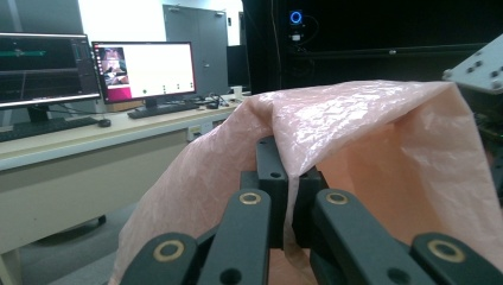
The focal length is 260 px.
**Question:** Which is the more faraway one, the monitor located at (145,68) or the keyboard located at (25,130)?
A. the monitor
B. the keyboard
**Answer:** A. the monitor

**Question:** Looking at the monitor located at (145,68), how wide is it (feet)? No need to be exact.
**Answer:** 1 ft

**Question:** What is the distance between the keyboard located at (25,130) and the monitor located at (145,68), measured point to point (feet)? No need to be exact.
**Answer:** 2 ft

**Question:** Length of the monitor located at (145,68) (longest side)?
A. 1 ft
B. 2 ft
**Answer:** B. 2 ft

